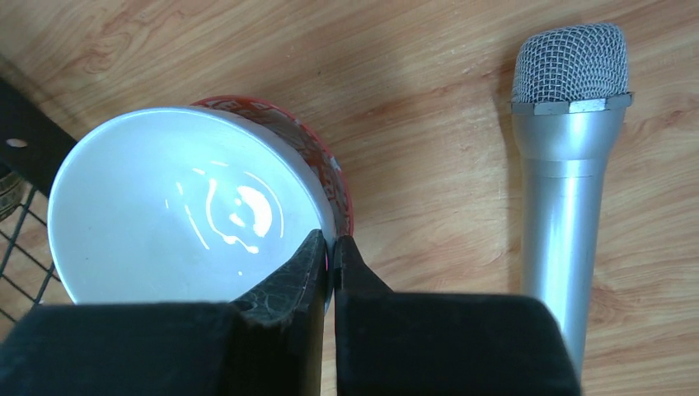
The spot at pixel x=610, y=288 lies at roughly 202 millimeters from the camera.
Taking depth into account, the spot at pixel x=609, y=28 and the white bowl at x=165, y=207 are 211 millimeters apart.
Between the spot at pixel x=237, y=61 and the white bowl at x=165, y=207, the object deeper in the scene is the spot at pixel x=237, y=61.
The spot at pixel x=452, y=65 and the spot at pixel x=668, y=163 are 122 millimeters apart.
